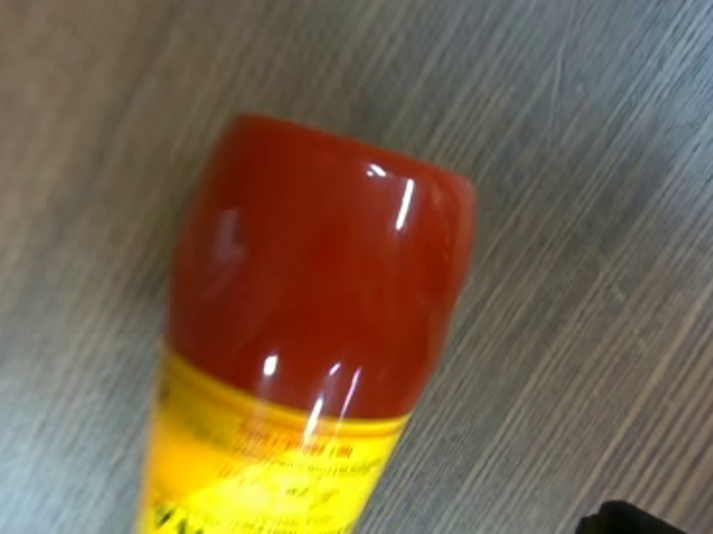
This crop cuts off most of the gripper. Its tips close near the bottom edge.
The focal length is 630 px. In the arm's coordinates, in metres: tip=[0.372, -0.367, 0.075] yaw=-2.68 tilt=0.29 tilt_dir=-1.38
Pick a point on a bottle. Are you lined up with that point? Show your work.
Bottle: pixel (324, 243)
Spot straight below the gripper: (278, 459)
Gap right in the image ≈ 0.008 m
Gap up in the image ≈ 0.042 m
Image right, in the arm's axes = (cos(yaw), sin(yaw)) = (cos(-2.68), sin(-2.68)) = (-0.895, -0.445)
Image up, in the arm's axes = (-sin(yaw), cos(yaw)) = (0.445, -0.895)
Move = gap right * image right + gap up * image up = 0.008 * (-0.895, -0.445) + 0.042 * (0.445, -0.895) = (0.012, -0.041) m
Goal = tip + move = (0.372, -0.367) + (0.012, -0.041) = (0.384, -0.408) m
Distance to move = sqrt(0.012^2 + (-0.041)^2) = 0.043 m
Lined up (within 0.02 m)? 0.043 >= 0.02, so no
